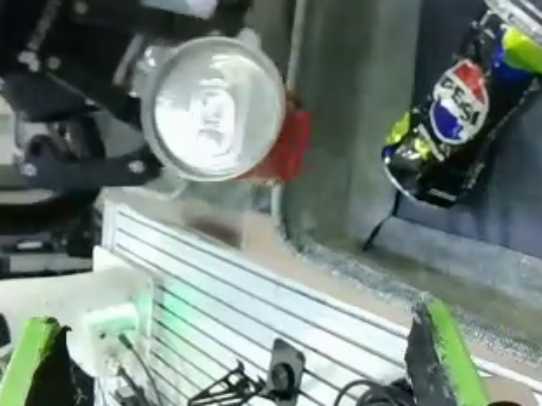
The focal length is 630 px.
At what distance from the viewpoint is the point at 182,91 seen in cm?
22.9

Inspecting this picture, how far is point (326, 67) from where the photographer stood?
432mm

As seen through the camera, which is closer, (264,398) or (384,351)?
(384,351)

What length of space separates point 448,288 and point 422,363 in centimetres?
25.9

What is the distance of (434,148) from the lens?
368mm

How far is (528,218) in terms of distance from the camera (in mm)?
363

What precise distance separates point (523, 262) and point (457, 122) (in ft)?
0.312

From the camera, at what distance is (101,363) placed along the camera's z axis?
104.7 cm

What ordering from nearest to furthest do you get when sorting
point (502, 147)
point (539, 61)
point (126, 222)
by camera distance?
point (539, 61) → point (502, 147) → point (126, 222)

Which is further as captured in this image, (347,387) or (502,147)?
(347,387)

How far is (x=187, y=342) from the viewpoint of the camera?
3.138 ft

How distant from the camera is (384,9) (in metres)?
0.438

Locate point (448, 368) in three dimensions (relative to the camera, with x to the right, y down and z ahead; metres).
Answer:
(0.034, 0.032, 0.116)

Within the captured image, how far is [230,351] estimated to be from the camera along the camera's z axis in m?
0.870

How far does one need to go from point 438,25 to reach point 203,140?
24.7 cm

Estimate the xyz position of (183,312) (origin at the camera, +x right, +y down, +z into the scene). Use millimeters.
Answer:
(-133, 170, 961)

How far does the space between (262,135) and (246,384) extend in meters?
0.567

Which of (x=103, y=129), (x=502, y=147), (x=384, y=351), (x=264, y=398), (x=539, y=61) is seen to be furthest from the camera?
(x=264, y=398)

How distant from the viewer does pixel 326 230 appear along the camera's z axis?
1.488ft

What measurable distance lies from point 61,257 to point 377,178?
2.336 meters

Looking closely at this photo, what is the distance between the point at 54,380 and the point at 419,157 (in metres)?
0.294

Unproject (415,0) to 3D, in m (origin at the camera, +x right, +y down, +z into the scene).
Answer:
(0.103, -0.141, 0.421)

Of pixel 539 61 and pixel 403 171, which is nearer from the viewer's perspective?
pixel 539 61
